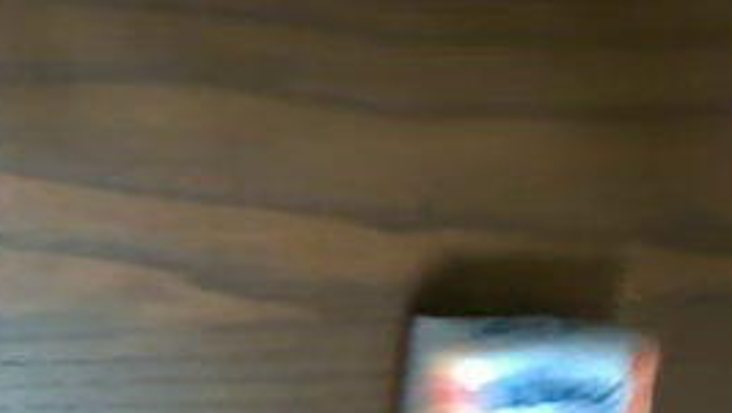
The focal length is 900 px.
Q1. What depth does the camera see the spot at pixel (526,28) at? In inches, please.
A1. 8.7

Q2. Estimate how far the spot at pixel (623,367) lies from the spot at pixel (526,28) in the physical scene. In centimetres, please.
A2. 8.1

